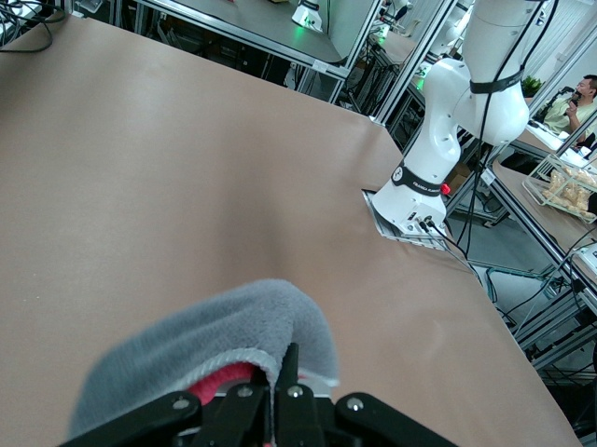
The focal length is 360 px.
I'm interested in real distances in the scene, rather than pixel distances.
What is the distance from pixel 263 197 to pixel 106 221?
0.340m

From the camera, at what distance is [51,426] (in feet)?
1.263

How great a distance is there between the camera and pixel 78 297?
1.634 ft

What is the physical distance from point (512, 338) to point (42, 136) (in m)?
1.083

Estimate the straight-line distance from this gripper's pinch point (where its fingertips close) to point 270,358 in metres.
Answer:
0.026

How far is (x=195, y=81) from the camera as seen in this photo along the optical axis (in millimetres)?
1175

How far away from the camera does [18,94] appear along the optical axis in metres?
0.772

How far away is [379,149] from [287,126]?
14.88 inches

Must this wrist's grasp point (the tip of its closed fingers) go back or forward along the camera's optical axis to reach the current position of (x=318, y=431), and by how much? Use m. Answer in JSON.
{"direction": "back", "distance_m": 0.073}

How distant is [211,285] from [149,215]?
186 mm

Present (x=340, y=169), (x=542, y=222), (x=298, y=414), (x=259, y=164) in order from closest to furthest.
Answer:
(x=298, y=414), (x=259, y=164), (x=340, y=169), (x=542, y=222)

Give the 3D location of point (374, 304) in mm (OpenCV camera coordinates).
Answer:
(146, 154, 719)

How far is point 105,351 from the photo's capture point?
0.461 meters

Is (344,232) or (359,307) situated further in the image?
(344,232)

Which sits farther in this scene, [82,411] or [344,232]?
[344,232]

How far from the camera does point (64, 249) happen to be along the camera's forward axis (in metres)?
0.544

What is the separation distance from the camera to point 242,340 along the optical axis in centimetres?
14.6

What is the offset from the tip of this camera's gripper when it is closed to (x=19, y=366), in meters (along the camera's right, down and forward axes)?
(-0.314, 0.098, 0.248)

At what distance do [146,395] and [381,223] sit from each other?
2.841 ft

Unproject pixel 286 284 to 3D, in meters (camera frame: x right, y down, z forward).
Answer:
(-0.007, 0.028, 0.177)

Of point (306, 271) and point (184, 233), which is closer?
point (184, 233)

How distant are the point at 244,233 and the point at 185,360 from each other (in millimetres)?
583

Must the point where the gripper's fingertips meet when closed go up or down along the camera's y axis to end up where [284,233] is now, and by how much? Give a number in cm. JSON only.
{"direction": "up", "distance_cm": 5.0}

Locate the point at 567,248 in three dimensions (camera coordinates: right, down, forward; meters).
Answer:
(1.075, 0.083, 1.445)

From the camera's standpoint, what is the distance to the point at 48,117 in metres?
0.755

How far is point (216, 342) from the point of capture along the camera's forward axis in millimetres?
149

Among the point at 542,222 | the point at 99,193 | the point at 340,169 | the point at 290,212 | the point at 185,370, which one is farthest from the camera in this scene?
the point at 542,222
